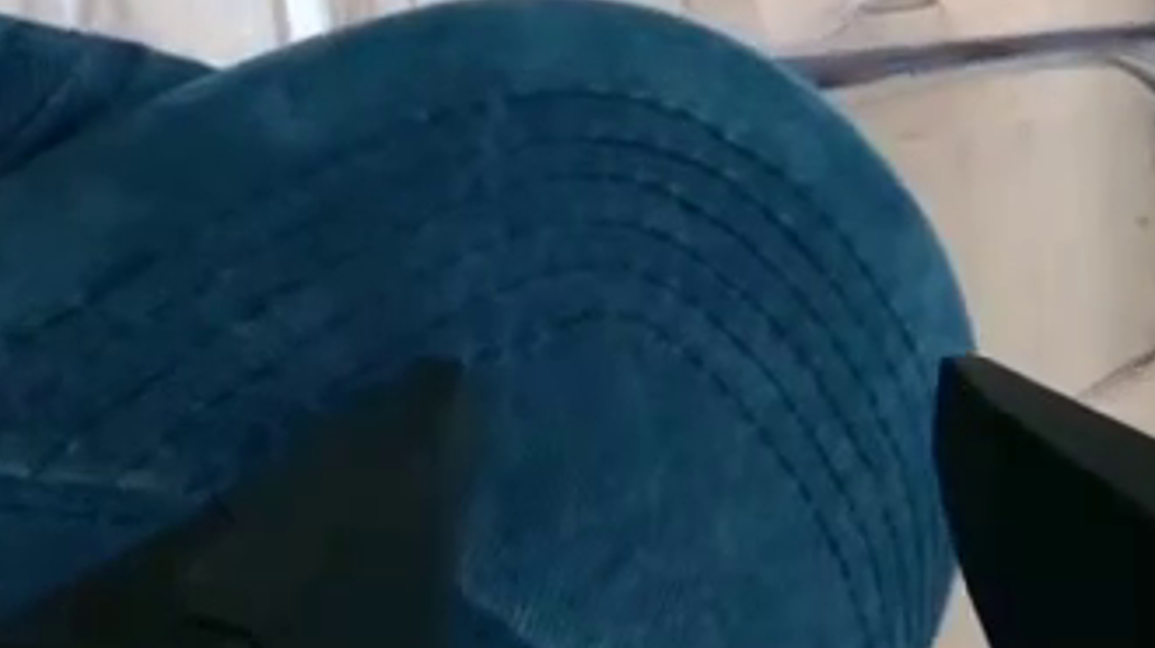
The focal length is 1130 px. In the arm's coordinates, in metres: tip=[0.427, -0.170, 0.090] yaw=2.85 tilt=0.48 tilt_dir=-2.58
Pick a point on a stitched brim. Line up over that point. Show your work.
Stitched brim: pixel (610, 239)
Spot straight below the gripper: (691, 401)
Offset right in the image: about -0.008 m
Offset up in the image: about 0.015 m
Image right, in the arm's axes = (cos(yaw), sin(yaw)) = (cos(2.85), sin(2.85)) = (-0.958, 0.287)
Image up, in the arm's axes = (-sin(yaw), cos(yaw)) = (-0.287, -0.958)
Move = offset right * image right + offset up * image up = -0.008 * (-0.958, 0.287) + 0.015 * (-0.287, -0.958) = (0.003, -0.017) m
Goal = tip + move = (0.427, -0.170) + (0.003, -0.017) = (0.430, -0.187) m
Length of the move = sqrt(0.003^2 + (-0.017)^2) = 0.017 m
Lined up before moving (within 0.02 m)? 0.017 < 0.02, so yes
